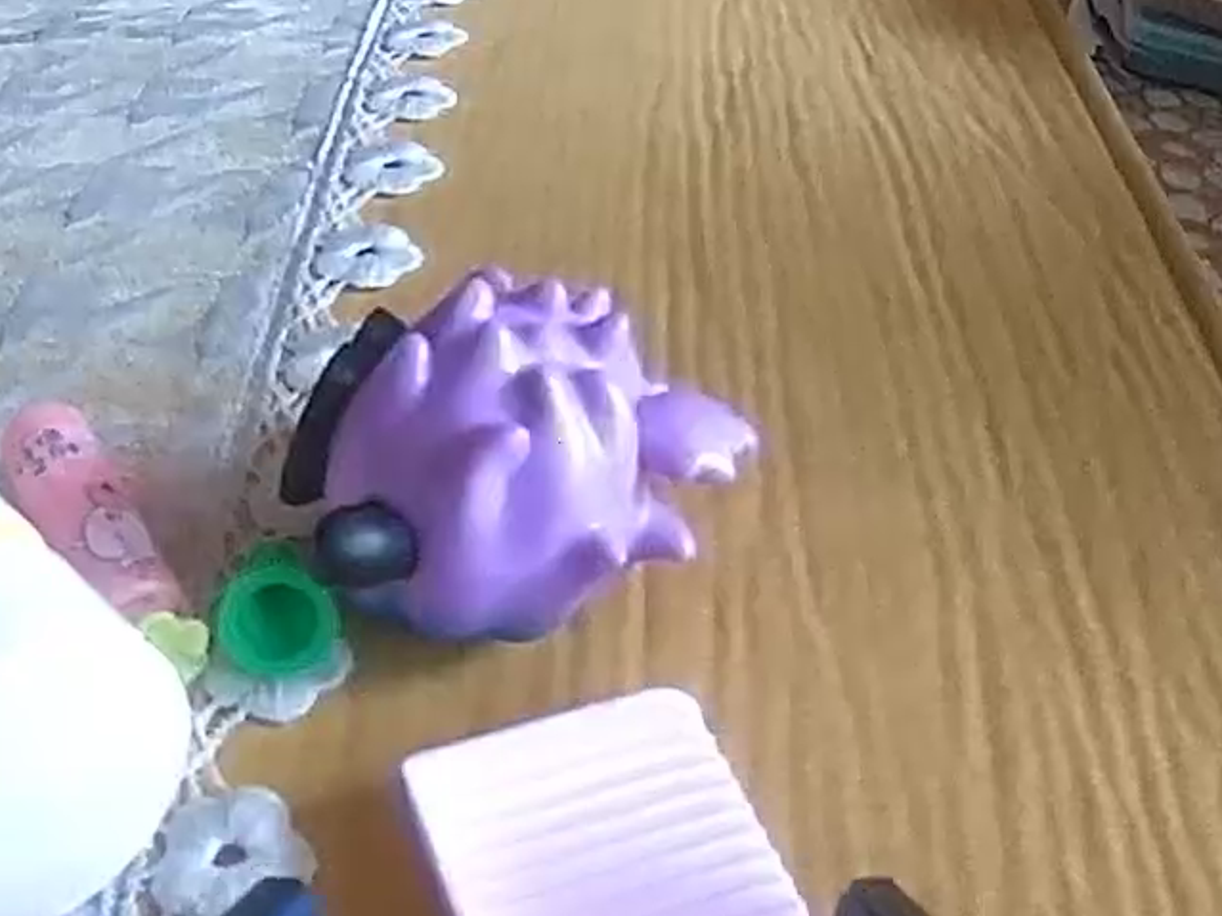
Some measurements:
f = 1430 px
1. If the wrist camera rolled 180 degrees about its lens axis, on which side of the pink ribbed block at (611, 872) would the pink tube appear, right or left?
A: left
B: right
B
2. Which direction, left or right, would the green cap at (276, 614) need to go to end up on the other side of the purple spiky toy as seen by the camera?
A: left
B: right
B
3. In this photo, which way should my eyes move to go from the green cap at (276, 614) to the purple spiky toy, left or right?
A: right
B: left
A
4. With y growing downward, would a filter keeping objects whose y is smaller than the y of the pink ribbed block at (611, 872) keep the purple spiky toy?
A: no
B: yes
B
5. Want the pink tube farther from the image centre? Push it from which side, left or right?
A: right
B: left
A
